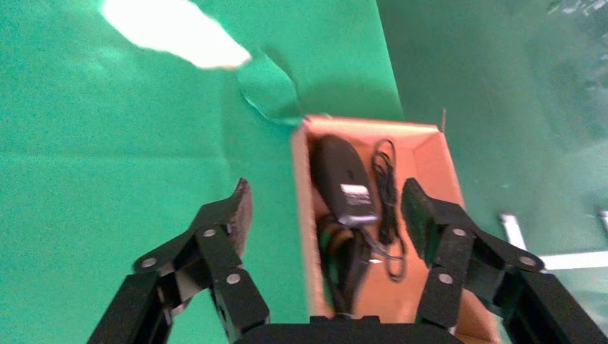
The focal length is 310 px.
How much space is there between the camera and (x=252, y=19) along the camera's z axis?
0.41 m

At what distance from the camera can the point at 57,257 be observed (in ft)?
0.82

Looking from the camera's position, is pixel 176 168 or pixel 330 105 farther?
pixel 330 105

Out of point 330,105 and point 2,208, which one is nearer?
point 2,208

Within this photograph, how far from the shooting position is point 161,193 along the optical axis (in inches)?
11.66

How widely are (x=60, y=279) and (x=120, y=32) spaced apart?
25.5 centimetres

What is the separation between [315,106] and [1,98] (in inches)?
12.20

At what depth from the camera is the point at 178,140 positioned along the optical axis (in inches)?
12.64

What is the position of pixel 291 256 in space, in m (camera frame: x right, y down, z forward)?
(-0.015, 0.083, 0.323)

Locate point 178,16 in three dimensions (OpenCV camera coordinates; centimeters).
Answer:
(-15.2, -19.0, 37.2)

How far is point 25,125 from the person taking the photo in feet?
0.89

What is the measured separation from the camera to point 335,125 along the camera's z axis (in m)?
0.35

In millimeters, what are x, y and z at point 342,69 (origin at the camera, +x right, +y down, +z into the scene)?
(52, -153, 448)

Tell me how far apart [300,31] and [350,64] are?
0.278 feet

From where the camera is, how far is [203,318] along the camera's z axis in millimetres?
273

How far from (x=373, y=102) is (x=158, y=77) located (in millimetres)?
280

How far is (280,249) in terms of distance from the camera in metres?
0.32

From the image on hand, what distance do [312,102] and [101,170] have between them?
0.25 m

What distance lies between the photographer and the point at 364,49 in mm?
482

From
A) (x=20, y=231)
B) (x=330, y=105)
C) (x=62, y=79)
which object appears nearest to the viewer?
(x=20, y=231)

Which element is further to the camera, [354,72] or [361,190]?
[354,72]

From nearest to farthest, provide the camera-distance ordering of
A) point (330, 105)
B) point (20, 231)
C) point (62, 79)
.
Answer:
point (20, 231), point (62, 79), point (330, 105)

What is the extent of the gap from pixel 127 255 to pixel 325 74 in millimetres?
322
